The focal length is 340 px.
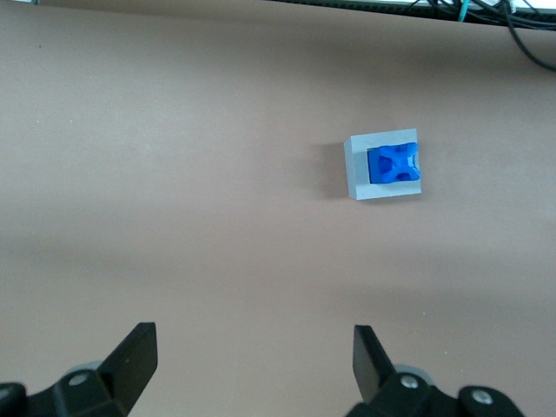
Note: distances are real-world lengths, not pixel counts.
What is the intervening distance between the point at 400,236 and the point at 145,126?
1.511 ft

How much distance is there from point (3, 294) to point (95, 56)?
44.8cm

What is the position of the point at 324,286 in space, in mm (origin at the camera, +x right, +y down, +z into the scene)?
(72, 130, 565)

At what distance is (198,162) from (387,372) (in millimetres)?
501

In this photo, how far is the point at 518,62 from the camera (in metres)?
0.521

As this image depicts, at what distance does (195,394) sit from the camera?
23.15 inches

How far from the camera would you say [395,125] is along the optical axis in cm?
53.8

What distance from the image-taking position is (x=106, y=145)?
560 millimetres

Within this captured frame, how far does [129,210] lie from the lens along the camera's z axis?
568 mm

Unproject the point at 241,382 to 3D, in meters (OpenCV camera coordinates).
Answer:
(-0.072, 0.304, 0.583)

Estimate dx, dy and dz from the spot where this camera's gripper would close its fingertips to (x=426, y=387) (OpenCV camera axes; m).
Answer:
(0.051, -0.003, -0.061)

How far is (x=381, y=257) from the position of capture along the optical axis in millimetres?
557

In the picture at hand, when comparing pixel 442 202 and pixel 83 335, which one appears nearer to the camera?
pixel 442 202

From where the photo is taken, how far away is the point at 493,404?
0.285 ft

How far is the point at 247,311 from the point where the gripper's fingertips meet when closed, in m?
0.439

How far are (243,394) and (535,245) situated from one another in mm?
553

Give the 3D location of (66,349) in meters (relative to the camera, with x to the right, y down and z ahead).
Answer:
(-0.386, 0.252, 0.593)

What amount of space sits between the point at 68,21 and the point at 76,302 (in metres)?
0.477

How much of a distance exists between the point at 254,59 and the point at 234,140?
0.438 feet

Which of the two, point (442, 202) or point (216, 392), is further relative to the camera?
point (216, 392)

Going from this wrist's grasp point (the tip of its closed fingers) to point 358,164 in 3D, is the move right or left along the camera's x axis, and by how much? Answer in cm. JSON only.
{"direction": "right", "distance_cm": 11.7}

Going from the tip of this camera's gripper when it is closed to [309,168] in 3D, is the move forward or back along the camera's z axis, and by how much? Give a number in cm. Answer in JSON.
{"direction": "forward", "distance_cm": 39.5}

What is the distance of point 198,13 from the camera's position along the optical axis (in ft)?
1.759

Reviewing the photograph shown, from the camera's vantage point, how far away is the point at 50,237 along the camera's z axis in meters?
0.577
